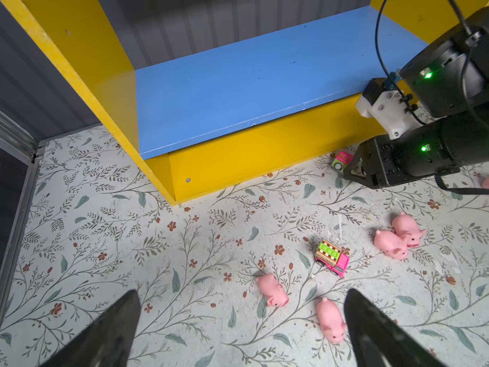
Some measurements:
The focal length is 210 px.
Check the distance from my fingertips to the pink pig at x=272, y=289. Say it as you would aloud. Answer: Twenty-two centimetres
